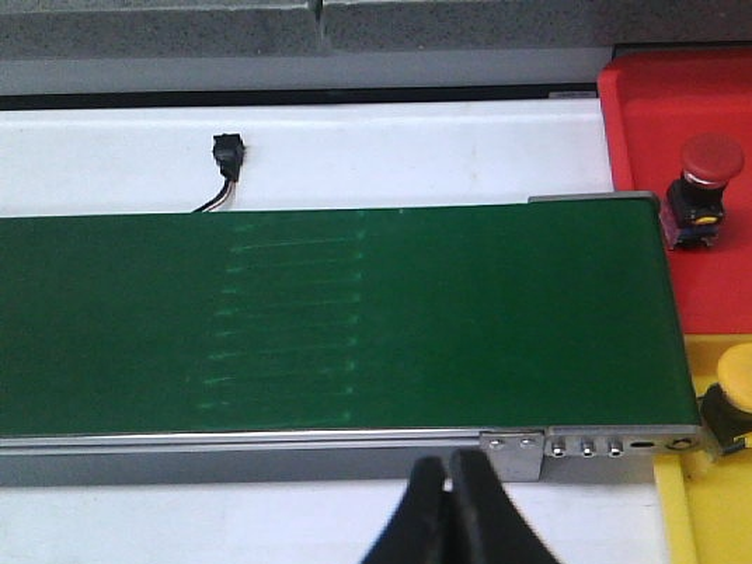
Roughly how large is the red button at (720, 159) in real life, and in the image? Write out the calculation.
True span ≈ 3.6 cm
Edges: (682, 159), (744, 159)
Apparent span = 744 − 682 = 62 px
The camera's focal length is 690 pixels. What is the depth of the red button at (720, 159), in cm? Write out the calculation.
Distance = focal length × true span / apparent span = 690 × 3.6 / 62 = 40.1 cm
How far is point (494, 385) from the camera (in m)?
0.358
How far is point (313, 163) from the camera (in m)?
0.545
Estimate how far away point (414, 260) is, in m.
0.402
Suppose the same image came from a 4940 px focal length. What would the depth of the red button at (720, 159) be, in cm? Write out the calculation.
Distance = focal length × true span / apparent span = 4940 × 3.6 / 62 = 286.8 cm
